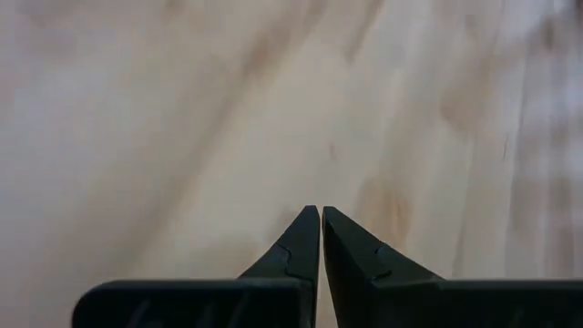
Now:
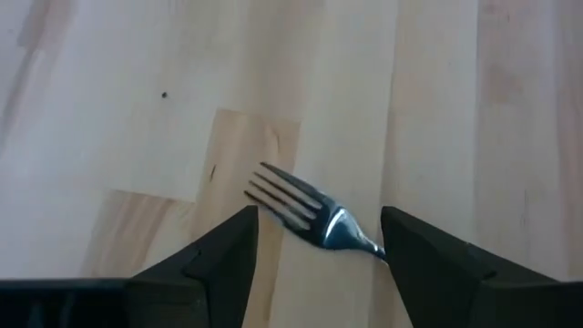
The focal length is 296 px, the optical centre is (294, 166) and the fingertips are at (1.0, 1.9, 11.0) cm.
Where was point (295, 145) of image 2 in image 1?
[408, 222]
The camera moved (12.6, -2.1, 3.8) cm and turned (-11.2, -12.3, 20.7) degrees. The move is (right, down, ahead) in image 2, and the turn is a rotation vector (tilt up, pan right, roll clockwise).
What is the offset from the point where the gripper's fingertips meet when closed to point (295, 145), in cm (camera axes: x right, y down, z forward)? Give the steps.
Same point in image 1: (408, 222)
Lens distortion: small
With the camera's turn undone = (408, 222) rotated by (11.2, 12.3, -20.7) degrees = (491, 107)
Parallax in x = 491 - 295 = 196 px
Pixels from centre = 491 - 294 = 197 px
Depth = (focal length * move right - pixels from centre * move ahead) / parallax = (296 * 12.6 - 197 * 3.8) / 196 = (3729.6 - 748.6) / 196 = 2981 / 196 = 15.2 cm
Right of the camera = (x - centre x) * depth / focal length = (295 - 294) * 15.2 / 296 = 0.1 cm
Down from the camera = (y - centre y) * depth / focal length = (145 - 166) * 15.2 / 296 = -1.1 cm
Offset = (right, down, depth) - fingertips = (0.1, -1.1, 15.2) - (1.0, 1.9, 11.0) = (-0.9, -3.0, 4.2) cm
Between the fingers? no
